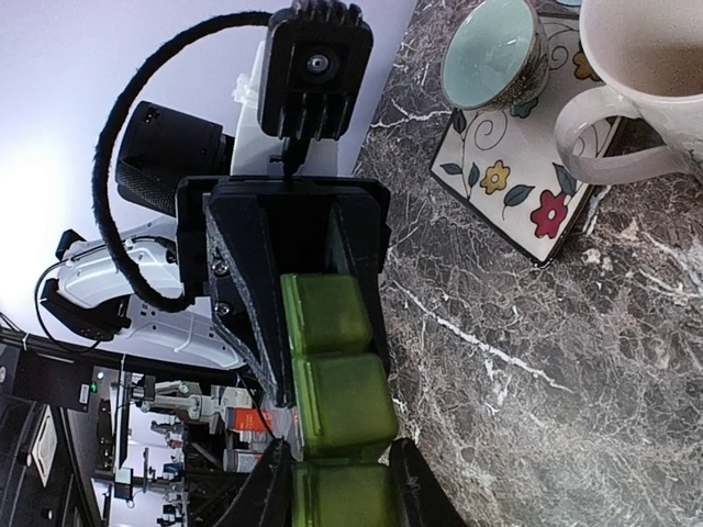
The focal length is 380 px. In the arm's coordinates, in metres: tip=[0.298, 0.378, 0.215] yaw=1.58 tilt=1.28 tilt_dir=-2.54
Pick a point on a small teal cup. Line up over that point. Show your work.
Small teal cup: pixel (497, 59)
Spot straight below the gripper: (629, 411)
Offset right in the picture ~ 0.005 m (measured parallel to the ground, though from here the point appears left of the landing spot)
Offset up in the picture ~ 0.310 m
Picture right, in the arm's axes = (cos(yaw), sin(yaw)) = (cos(1.58), sin(1.58)) = (-0.009, 1.000)
Picture up, in the arm's axes = (-sin(yaw), cos(yaw)) = (-1.000, -0.009)
Move = offset right * picture right + offset up * picture up = 0.005 * (-0.009, 1.000) + 0.310 * (-1.000, -0.009) = (-0.310, 0.002) m
New position = tip + move = (0.298, 0.378) + (-0.310, 0.002) = (-0.012, 0.380) m
Length of the move = sqrt((-0.310)**2 + 0.002**2) = 0.310 m
Lined up already (within 0.02 m)? 0.310 >= 0.02, so no
